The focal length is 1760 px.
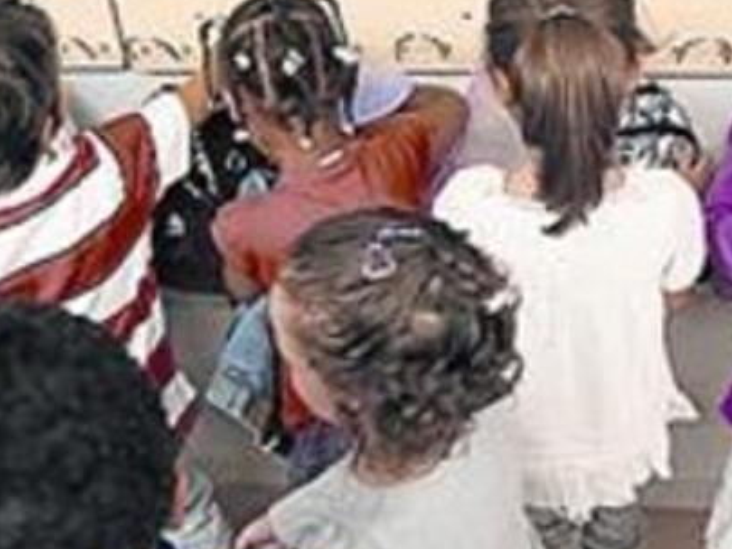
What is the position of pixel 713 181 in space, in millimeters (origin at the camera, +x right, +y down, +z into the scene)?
(382, -103, 1920)

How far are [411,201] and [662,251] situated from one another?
277 millimetres

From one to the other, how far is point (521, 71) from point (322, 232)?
0.27 m

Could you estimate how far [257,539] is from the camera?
1622mm

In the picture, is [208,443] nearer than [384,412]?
No

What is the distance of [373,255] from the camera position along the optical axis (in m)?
1.42

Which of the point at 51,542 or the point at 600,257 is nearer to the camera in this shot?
the point at 51,542

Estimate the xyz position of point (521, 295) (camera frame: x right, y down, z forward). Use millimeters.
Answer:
(151, 20, 1707)

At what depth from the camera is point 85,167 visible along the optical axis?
6.12 feet

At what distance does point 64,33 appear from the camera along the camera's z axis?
6.95 feet

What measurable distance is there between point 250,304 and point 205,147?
187 mm

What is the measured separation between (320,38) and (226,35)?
102 mm

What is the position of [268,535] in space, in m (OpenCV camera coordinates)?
(-0.09, 0.23, 1.58)

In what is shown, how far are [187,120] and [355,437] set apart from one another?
0.61 metres

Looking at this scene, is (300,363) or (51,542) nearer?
(51,542)

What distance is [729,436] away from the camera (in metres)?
2.38

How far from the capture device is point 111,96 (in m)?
2.18

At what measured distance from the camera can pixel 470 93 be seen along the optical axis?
2.03 m

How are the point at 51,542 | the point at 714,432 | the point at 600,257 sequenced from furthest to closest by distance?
the point at 714,432 → the point at 600,257 → the point at 51,542

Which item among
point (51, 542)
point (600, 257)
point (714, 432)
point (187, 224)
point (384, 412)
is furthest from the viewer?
point (714, 432)

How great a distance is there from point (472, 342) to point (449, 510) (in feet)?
0.55

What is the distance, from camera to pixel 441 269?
1429mm

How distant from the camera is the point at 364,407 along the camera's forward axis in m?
1.44
